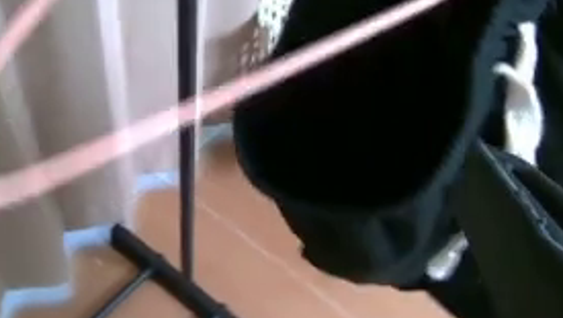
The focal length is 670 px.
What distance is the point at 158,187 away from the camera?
143.2 cm

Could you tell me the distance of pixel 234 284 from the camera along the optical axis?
1291 mm

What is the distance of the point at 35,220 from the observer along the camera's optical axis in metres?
1.079

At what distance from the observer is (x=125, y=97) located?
1.118 m

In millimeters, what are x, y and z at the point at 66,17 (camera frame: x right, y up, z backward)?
(-296, 196, -893)

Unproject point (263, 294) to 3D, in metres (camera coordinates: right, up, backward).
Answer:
(-0.039, -0.259, -1.284)

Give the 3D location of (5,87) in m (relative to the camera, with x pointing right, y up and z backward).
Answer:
(-0.386, 0.102, -0.889)

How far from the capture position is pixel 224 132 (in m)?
1.544

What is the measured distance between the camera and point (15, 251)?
1.111 metres

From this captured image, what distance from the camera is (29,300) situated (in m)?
1.222

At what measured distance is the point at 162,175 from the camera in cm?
142.6

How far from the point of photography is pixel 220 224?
138.1cm
